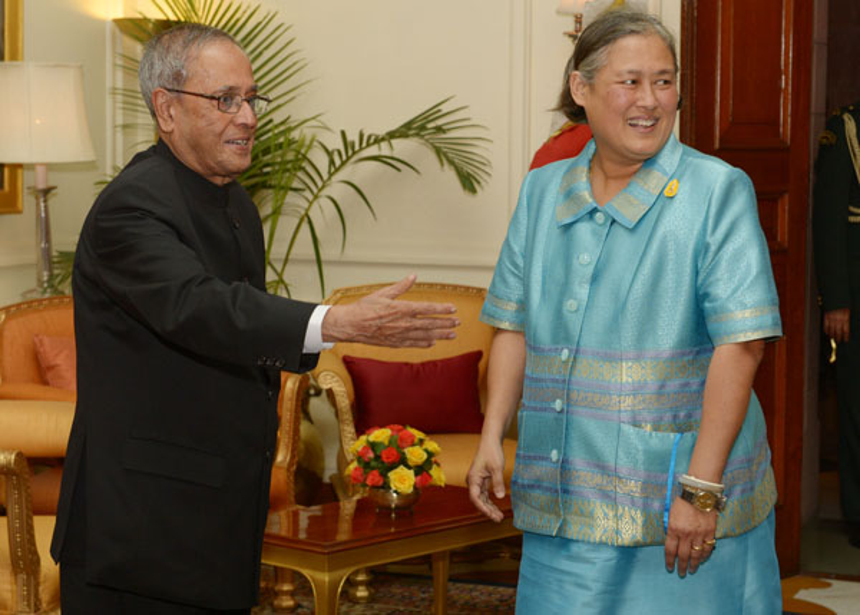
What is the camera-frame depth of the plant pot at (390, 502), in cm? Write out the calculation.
Edges: (366, 496), (418, 498)
Physical span parallel to the image plane ≈ 15.1 cm
Span in the image = √((418 − 366)² + (498 − 496)²) = 52 px
Focal length ≈ 1270 px
Depth = focal length × physical span / span in the image = 1270 × 15.1 / 52 = 368.8 cm
